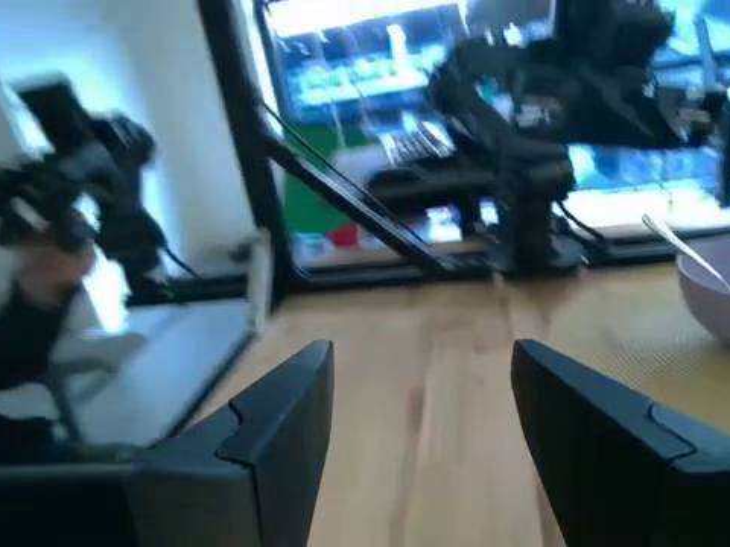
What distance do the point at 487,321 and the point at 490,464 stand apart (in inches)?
8.79

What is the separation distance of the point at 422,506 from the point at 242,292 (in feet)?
1.64

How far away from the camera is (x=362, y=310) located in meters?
0.65

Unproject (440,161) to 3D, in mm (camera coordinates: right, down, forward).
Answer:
(159, -234, 1036)

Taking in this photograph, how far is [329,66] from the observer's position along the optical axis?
3.38 metres

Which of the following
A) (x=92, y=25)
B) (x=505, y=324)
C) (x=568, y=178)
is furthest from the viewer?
(x=92, y=25)

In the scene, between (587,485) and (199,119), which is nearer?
(587,485)

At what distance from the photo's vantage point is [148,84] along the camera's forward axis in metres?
2.46

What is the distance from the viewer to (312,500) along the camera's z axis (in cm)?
8.8

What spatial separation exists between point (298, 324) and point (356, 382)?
0.17m

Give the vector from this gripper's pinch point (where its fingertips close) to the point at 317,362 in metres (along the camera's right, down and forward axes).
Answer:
(-0.023, -0.003, -0.017)

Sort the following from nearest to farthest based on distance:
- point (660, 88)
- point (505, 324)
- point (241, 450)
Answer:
point (241, 450), point (660, 88), point (505, 324)

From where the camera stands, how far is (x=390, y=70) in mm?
3298

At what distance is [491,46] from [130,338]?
2.022ft

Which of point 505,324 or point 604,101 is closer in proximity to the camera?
point 604,101

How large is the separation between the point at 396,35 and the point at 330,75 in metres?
0.51

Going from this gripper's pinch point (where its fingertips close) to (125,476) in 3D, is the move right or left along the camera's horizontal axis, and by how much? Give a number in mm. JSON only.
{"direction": "left", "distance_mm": 32}

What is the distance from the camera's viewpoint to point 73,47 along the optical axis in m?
2.09

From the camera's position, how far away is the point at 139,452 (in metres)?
0.46

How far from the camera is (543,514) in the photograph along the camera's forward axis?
319 millimetres

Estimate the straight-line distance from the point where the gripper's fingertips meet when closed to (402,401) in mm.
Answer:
365

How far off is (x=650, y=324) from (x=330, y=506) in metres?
0.36

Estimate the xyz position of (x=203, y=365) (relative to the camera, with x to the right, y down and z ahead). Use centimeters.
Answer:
(-19.0, 10.8, 58.8)

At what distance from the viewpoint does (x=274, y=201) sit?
2.212 feet

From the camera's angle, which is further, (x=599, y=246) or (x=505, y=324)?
(x=599, y=246)

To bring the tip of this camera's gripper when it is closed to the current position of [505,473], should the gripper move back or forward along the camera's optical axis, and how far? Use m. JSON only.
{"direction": "forward", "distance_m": 0.249}

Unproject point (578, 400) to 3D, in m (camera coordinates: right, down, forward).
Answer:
(0.033, 0.020, 0.075)
